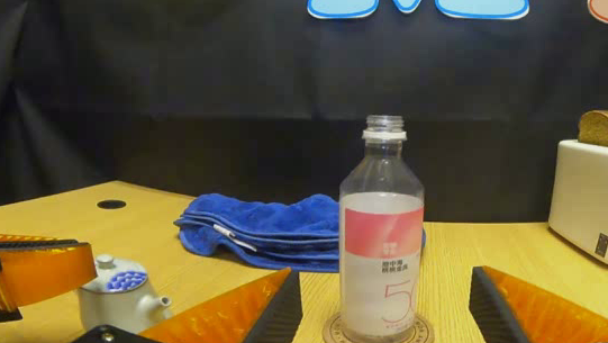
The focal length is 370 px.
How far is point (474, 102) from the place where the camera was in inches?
19.43

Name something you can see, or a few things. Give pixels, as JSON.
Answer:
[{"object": "water bottle", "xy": [382, 231]}]

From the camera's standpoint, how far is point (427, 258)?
1.447 feet

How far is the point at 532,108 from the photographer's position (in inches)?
18.49

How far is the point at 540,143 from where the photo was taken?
0.480m

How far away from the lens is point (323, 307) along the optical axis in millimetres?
344

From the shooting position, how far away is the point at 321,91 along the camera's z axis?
558 mm

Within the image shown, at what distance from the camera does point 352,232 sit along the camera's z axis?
0.240 meters

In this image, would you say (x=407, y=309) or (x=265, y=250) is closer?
(x=407, y=309)

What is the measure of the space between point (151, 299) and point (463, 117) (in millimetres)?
490

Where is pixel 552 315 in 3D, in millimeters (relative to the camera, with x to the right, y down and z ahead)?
(77, 59, 91)

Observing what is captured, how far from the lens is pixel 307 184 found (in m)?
0.606

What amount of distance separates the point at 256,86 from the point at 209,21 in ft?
0.559

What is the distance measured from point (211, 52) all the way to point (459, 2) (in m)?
0.431

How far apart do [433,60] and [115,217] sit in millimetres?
600

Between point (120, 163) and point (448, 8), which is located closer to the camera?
point (448, 8)

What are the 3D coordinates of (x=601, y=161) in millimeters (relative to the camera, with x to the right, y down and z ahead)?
(354, 0, 329)

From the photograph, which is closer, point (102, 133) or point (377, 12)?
point (377, 12)
